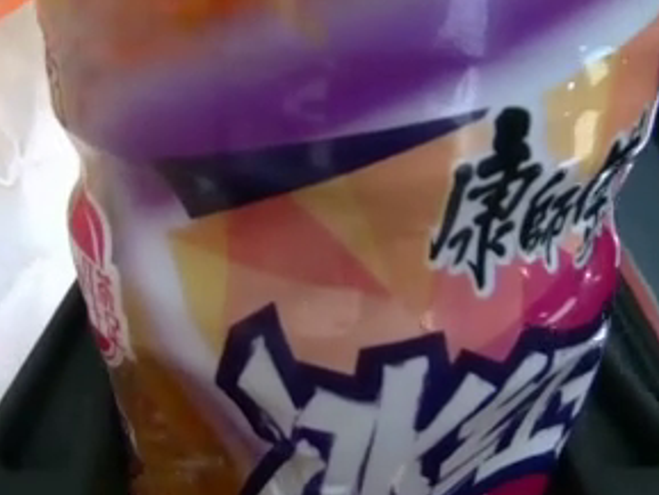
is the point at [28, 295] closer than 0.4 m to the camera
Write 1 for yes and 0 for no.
1
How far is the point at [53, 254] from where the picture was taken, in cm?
Roughly 31.0 cm
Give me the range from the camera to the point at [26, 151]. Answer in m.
Roughly 0.334 m
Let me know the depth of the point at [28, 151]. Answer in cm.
Roughly 33.5 cm
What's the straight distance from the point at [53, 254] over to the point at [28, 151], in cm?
Roughly 5.7 cm
